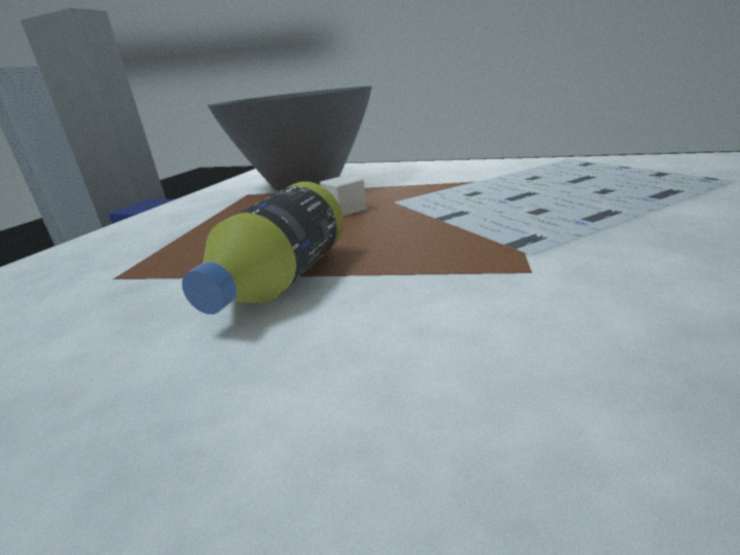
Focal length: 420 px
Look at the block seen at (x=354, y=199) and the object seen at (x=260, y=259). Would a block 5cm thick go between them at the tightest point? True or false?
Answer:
true
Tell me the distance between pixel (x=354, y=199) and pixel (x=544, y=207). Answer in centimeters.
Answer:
approximately 20cm
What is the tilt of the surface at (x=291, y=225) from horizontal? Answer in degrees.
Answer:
approximately 54 deg
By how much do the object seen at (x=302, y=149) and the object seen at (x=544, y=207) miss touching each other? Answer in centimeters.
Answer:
approximately 13cm
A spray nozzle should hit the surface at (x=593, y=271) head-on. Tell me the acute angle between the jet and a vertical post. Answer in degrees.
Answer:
approximately 0 deg
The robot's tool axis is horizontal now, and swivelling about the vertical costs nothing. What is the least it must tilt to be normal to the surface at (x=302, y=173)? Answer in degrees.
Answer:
approximately 30 deg
